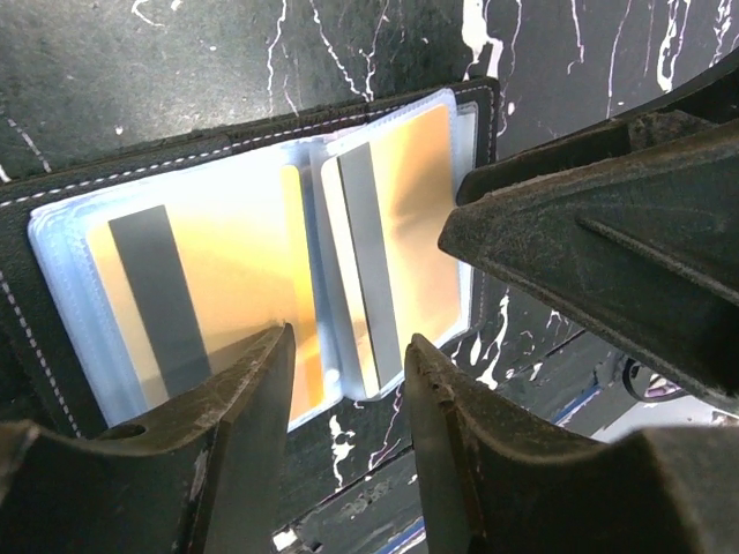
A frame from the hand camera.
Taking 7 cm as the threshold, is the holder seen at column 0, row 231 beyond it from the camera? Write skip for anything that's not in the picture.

Yes.

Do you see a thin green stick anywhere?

No.

